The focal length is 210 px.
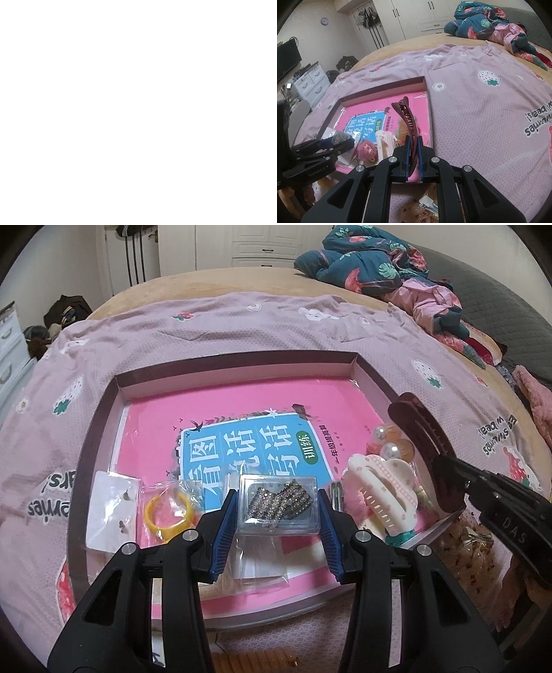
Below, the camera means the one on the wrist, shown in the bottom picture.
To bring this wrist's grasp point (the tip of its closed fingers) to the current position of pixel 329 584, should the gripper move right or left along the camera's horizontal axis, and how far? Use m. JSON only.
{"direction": "right", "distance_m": 0.037}

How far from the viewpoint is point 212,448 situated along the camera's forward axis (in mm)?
175

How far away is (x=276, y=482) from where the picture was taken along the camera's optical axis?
0.378 ft

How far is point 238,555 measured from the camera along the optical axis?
113 mm

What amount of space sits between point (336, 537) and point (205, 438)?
141 millimetres

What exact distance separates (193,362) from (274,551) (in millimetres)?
195

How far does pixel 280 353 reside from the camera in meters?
0.225

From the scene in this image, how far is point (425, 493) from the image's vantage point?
16.9 centimetres

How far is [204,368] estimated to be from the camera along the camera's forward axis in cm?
21.0

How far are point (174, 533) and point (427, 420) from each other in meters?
0.203

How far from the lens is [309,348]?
291mm

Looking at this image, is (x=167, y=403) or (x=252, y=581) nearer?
(x=252, y=581)

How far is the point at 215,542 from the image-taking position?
0.076 meters

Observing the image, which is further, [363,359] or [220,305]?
[220,305]

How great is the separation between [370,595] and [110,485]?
0.582 feet

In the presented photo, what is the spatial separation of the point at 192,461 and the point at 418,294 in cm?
107.7

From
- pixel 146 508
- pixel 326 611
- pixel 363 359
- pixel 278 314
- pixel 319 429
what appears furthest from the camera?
pixel 278 314

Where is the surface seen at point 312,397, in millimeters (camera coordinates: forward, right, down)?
(233, 42, -54)

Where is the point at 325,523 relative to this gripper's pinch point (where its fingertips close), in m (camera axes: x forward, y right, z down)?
(-0.037, 0.023, 0.002)

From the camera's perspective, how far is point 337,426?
0.208 metres

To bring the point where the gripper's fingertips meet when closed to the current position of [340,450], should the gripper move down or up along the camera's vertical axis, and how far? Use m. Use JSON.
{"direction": "up", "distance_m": 0.030}

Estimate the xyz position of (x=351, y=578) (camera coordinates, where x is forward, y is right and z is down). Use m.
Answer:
(0.062, 0.027, 0.048)

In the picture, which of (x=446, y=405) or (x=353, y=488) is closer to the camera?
(x=353, y=488)

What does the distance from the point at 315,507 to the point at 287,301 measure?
0.488m

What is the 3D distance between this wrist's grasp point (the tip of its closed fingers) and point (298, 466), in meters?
0.051

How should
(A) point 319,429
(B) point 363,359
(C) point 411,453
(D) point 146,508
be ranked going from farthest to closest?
(B) point 363,359, (A) point 319,429, (C) point 411,453, (D) point 146,508

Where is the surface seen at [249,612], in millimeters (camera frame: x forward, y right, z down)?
(103, -17, 106)
